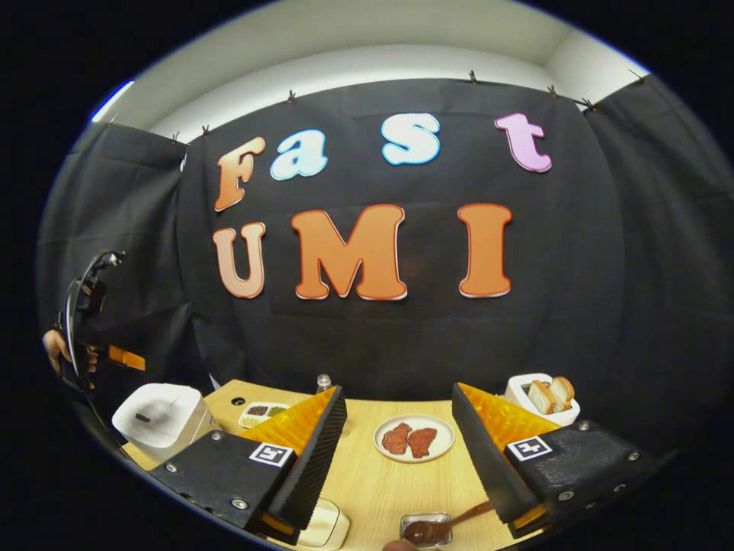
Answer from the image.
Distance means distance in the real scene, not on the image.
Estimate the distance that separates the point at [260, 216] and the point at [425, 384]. 33.9 inches.
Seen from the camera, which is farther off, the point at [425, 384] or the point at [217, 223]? The point at [217, 223].
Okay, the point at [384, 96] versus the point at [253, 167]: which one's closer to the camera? The point at [384, 96].
